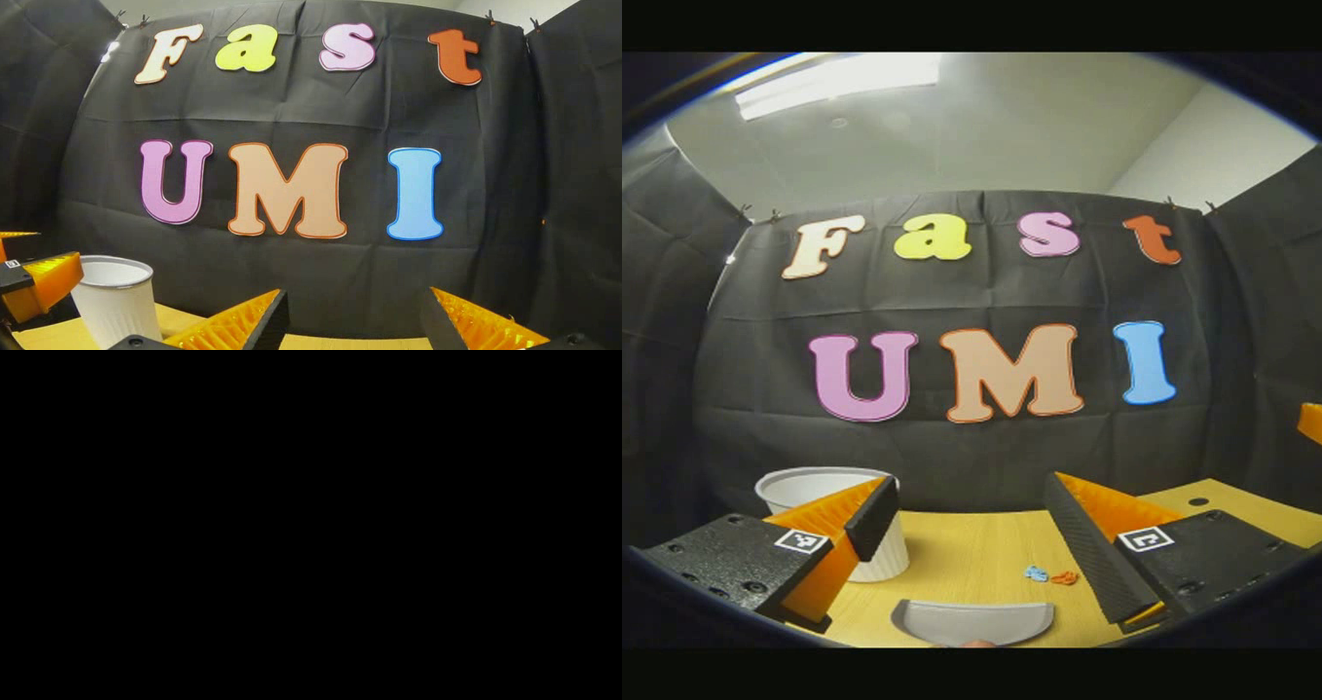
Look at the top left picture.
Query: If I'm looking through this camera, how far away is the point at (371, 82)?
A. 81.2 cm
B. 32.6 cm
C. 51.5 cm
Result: A
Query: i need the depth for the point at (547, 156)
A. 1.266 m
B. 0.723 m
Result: B
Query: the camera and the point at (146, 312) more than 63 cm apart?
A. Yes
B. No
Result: B
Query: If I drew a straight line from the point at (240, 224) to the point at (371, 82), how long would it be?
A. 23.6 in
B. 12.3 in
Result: A
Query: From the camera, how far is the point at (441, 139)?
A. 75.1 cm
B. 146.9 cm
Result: A
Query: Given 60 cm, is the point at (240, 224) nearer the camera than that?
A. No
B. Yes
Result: A
